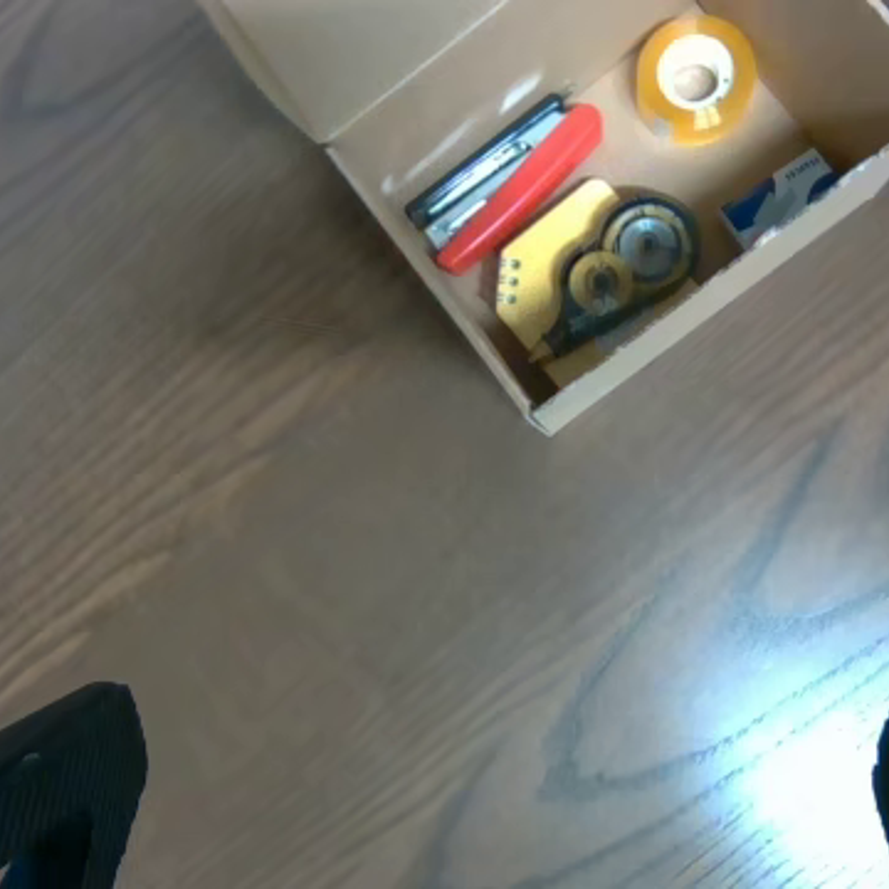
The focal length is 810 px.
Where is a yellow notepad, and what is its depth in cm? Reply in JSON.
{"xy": [571, 223], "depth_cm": 38.1}
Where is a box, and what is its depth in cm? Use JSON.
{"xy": [401, 77], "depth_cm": 30.8}
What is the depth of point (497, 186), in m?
0.38
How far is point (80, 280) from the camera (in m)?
0.43
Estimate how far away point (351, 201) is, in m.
0.41
